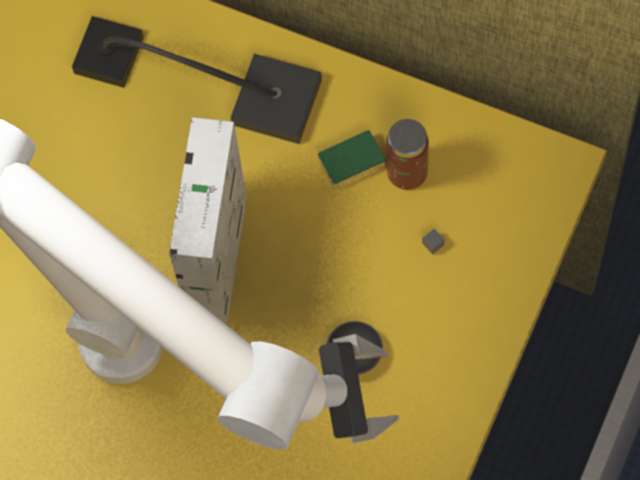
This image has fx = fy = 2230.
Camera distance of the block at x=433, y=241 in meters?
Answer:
3.29 metres
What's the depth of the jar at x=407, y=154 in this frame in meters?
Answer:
3.22 metres
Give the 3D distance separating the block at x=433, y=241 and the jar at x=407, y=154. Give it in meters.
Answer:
0.15 metres
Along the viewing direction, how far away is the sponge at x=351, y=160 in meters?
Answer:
3.33 metres
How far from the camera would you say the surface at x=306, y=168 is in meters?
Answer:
3.36 metres
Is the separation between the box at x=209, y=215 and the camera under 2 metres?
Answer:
Nope
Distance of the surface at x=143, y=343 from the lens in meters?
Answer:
3.23 metres
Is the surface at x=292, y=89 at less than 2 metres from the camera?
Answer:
Nope
